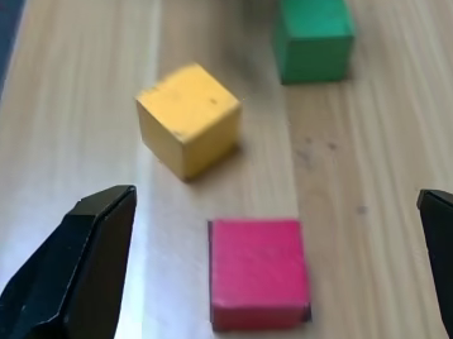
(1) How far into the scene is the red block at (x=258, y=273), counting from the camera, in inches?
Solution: ~8.3 inches
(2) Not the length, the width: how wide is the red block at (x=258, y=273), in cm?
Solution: ~4.1 centimeters
